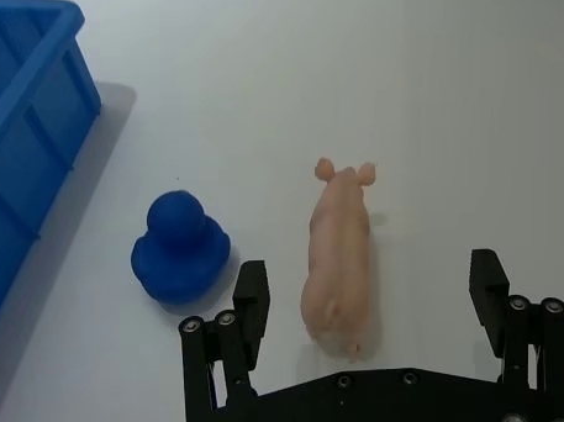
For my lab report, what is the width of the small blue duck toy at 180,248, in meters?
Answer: 0.043 m
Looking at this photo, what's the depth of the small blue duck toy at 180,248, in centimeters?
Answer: 23.0 cm
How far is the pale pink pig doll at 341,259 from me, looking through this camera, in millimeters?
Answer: 227 mm
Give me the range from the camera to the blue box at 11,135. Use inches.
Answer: 9.1 in
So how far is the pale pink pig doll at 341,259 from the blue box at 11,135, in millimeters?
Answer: 169 mm
